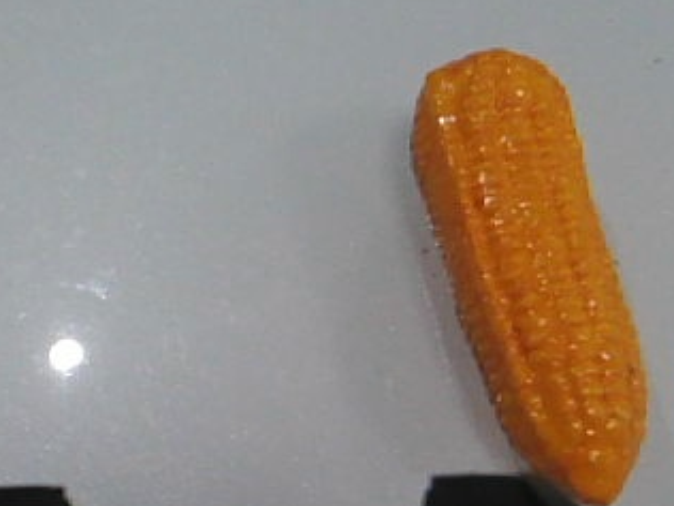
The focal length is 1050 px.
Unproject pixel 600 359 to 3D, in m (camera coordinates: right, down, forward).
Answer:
(0.064, 0.026, 0.268)

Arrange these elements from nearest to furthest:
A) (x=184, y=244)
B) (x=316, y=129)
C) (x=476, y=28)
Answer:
(x=184, y=244) → (x=316, y=129) → (x=476, y=28)

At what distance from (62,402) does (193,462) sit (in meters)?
0.044

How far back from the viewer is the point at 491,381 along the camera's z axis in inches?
11.16

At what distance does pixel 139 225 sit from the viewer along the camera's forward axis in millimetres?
337

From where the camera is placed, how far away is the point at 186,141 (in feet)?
1.169

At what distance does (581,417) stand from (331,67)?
0.164 metres

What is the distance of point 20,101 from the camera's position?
0.369m

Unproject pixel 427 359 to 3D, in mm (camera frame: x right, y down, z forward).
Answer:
(26, 31, 307)

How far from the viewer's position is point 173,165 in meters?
0.350

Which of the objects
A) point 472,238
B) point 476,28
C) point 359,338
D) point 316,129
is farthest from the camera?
point 476,28

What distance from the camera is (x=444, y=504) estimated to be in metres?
0.110

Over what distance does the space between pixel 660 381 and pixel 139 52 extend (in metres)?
0.210

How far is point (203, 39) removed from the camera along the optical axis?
38.4 centimetres

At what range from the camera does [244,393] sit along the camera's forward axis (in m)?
0.301

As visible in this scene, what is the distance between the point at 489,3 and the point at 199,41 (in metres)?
0.105

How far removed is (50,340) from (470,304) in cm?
12.6

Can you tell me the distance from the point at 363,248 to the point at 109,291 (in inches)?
3.16

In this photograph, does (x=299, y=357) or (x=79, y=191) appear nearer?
(x=299, y=357)

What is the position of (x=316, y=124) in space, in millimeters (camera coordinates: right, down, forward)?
(-7, -43, 359)

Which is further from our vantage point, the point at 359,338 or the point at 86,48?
the point at 86,48

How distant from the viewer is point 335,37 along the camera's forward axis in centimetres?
38.2
